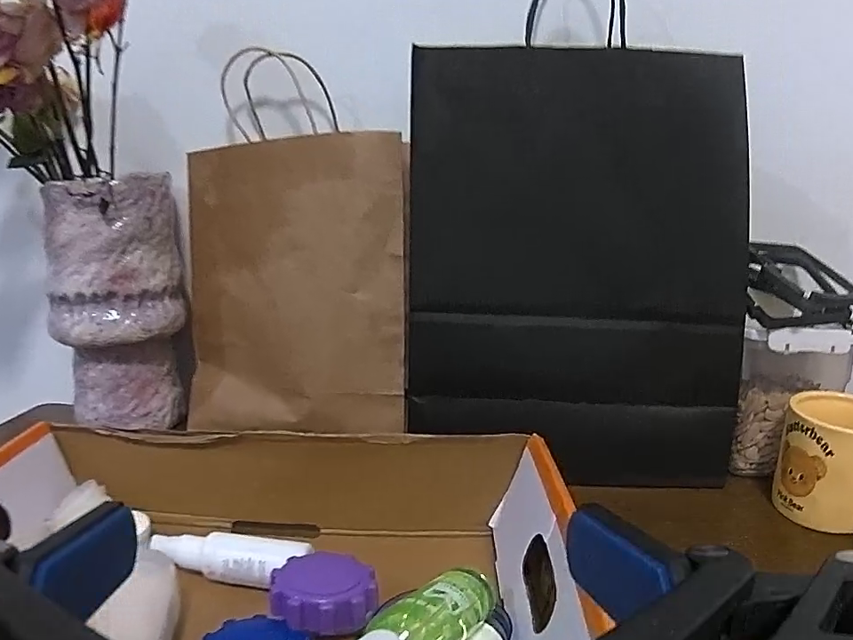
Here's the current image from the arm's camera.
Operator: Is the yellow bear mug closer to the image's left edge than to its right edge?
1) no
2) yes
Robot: 1) no
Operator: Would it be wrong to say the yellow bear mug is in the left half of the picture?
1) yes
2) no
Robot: 1) yes
